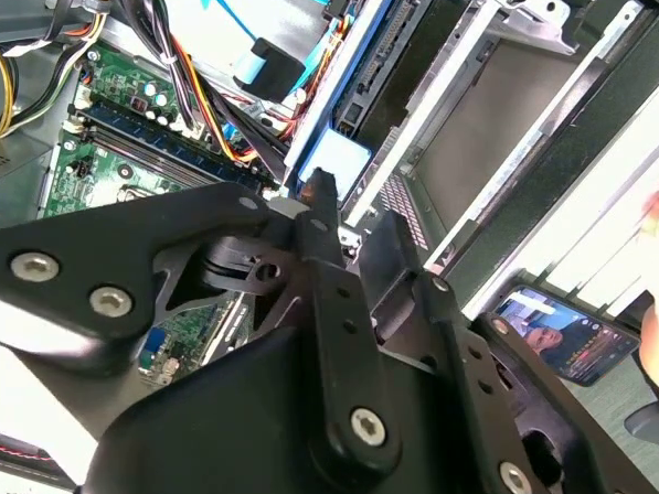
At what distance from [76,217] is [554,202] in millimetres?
172

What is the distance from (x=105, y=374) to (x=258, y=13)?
0.966ft

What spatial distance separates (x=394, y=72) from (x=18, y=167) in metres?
0.274

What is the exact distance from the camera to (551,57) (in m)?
0.212

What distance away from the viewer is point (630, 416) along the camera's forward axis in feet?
2.311

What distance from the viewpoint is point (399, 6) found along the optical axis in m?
0.167

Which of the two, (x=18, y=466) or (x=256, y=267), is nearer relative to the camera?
(x=256, y=267)

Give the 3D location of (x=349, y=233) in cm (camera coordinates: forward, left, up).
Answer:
(20.4, -0.9, 0.6)

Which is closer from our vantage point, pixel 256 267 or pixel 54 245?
pixel 54 245

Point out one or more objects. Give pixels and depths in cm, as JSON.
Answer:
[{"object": "blue rail", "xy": [349, 61], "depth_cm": 17.7}]

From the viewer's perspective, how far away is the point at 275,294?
0.116m

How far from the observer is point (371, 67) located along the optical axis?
0.573 ft

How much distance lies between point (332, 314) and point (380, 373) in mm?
14

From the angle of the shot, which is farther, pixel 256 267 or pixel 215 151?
pixel 215 151

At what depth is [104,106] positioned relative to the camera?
0.303 meters

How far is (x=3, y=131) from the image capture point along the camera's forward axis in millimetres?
306

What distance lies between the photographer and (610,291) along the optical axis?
16.48 inches

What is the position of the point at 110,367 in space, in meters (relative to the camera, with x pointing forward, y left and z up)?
(0.065, 0.033, -0.018)
